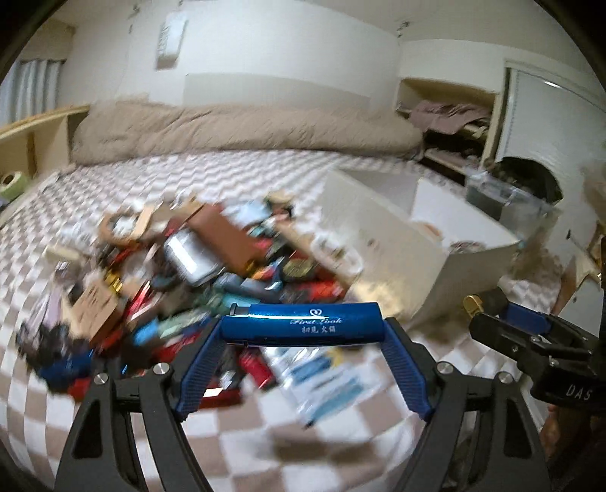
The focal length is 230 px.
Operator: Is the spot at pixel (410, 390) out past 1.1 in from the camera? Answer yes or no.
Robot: Yes.
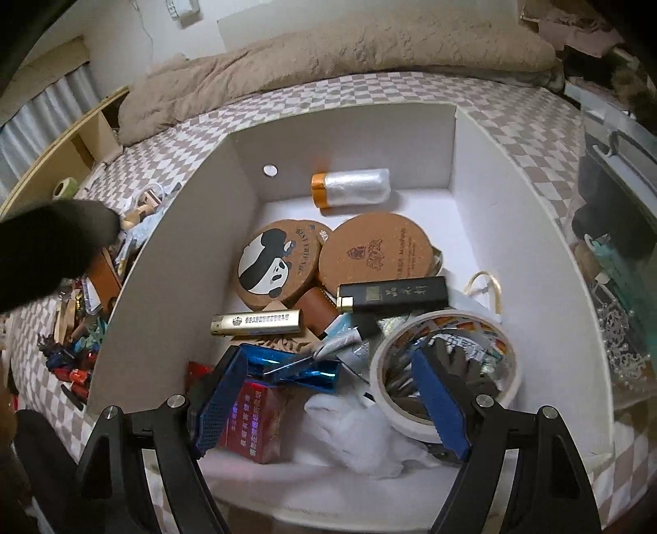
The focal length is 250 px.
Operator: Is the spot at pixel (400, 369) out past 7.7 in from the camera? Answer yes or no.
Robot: No.
